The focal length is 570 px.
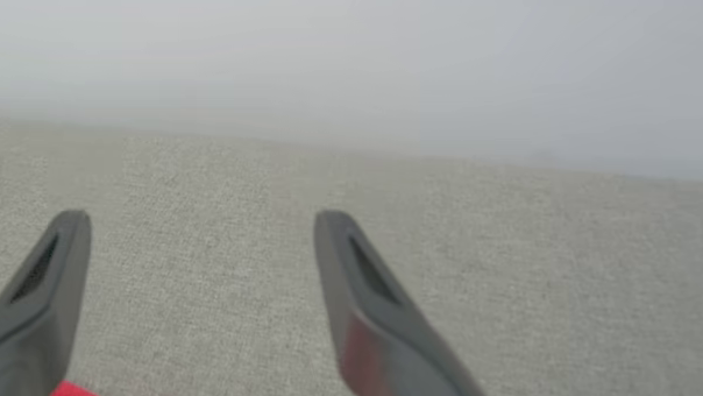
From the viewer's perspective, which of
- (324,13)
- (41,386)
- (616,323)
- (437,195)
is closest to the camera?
(41,386)

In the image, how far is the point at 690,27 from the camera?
0.492m

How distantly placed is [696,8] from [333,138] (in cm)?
29.3

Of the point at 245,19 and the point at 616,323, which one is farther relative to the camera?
the point at 245,19

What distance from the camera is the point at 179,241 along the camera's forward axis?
325 mm

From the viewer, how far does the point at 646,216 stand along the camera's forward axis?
0.377 m

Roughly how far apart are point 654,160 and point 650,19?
0.131 m

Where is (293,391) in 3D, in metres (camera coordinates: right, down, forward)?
(-0.025, 0.086, 0.255)

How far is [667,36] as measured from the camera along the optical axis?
1.634 ft

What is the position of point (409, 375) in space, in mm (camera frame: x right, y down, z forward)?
(7, 23, 78)

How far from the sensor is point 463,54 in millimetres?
521

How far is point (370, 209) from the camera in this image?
36.2 cm

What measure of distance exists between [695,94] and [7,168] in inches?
21.29

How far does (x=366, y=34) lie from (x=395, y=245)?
0.248 meters

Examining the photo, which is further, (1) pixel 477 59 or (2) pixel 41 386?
(1) pixel 477 59

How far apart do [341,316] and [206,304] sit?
0.698 ft

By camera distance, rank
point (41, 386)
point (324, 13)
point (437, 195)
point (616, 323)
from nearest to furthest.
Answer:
point (41, 386) < point (616, 323) < point (437, 195) < point (324, 13)

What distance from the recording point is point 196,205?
0.354 meters

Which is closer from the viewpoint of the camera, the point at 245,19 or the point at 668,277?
the point at 668,277

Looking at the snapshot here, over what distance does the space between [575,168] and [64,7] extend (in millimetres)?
512

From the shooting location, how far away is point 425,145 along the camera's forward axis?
0.582m

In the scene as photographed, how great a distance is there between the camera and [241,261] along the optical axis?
316mm

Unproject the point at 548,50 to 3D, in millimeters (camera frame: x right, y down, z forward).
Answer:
(154, -119, 513)
